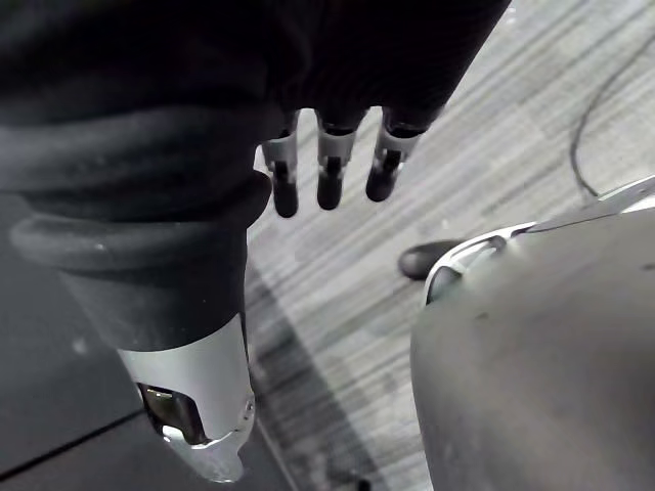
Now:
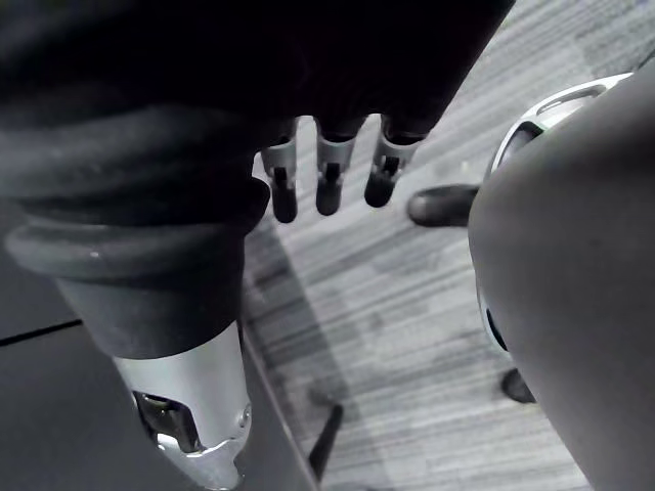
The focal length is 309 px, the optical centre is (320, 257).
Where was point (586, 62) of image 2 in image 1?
[533, 122]
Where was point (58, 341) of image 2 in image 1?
[79, 453]
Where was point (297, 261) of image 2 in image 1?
[301, 329]
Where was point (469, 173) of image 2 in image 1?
[449, 229]
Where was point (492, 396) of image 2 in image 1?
hidden
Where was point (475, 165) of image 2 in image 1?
[453, 222]
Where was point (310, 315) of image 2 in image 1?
[321, 384]
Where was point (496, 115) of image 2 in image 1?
[464, 176]
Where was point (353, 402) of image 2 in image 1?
[380, 475]
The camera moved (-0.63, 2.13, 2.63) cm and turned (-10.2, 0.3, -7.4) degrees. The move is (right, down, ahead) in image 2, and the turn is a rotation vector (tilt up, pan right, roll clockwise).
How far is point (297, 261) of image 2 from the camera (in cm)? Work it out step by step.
Match in image 1: (301, 329)
Lens distortion: small
Without the rotation = (301, 329) rotated by (10.2, -0.3, 7.4) degrees = (294, 270)
Shift in y = 270 − 261 = 9 px, too small to triangulate
Depth by eye ≈ 65.4 cm
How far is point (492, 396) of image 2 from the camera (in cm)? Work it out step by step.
Match in image 1: hidden, so can't triangulate
Depth by eye ≈ 55.7 cm
